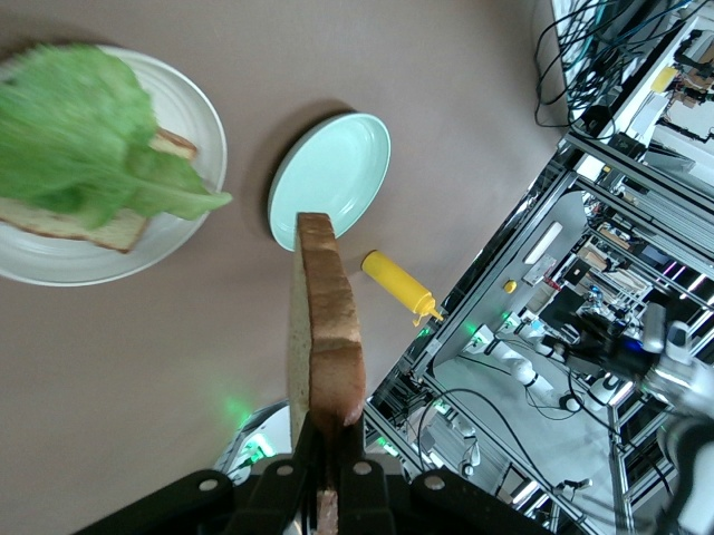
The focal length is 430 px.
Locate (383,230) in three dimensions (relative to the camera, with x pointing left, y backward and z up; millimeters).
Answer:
(-43, -819, 80)

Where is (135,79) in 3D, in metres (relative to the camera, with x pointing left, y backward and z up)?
(0.158, -0.301, 0.136)

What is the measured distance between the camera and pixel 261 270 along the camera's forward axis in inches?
23.94

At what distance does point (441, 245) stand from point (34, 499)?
0.942 meters

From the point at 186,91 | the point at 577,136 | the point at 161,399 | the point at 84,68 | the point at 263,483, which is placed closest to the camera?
the point at 263,483

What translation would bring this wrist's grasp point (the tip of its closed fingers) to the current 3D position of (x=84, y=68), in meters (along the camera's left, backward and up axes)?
(0.164, -0.107, 0.191)

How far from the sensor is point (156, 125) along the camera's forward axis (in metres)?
0.334

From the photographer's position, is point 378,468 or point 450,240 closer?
point 378,468

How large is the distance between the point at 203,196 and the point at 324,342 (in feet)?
0.997

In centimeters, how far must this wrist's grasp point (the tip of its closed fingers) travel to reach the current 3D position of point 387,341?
120.8

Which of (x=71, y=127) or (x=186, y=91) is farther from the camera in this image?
(x=186, y=91)

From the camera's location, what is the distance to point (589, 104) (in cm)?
128.2

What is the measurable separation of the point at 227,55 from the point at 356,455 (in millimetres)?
361

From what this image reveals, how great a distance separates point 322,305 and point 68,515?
72.1 cm

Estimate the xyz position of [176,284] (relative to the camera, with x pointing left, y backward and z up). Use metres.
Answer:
(0.212, -0.499, -0.014)

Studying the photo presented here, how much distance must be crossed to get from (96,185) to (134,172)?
2.9 cm

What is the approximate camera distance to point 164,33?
1.060 ft

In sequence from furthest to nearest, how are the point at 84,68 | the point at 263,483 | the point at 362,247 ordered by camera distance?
the point at 362,247 > the point at 84,68 > the point at 263,483

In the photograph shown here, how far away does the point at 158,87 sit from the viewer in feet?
1.096

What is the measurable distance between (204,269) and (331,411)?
42.1 centimetres

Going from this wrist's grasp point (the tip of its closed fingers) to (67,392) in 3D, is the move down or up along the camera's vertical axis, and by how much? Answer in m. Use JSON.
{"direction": "down", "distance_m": 0.072}

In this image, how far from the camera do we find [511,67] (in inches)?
30.88

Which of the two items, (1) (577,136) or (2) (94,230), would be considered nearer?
(2) (94,230)

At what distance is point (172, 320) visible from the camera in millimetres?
534

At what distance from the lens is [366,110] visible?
0.556m

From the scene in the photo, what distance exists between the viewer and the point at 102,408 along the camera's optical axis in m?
0.535

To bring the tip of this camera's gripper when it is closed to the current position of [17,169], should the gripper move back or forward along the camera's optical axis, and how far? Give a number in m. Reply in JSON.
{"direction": "forward", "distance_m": 0.110}
